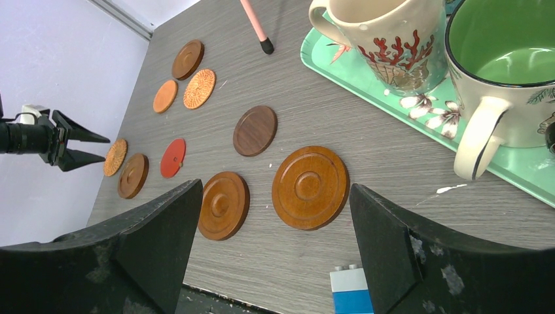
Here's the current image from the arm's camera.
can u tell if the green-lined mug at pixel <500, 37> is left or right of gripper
right

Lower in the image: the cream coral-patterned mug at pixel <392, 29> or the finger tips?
The finger tips.

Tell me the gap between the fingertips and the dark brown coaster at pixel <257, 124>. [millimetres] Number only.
323

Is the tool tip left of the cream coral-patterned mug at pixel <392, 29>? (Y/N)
Y.

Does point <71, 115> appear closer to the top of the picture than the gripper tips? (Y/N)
Y.

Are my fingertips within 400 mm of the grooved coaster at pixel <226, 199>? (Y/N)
Y.

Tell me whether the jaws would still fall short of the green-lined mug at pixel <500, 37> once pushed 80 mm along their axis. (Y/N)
Y.

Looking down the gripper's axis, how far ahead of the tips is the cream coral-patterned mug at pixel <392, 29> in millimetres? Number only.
142

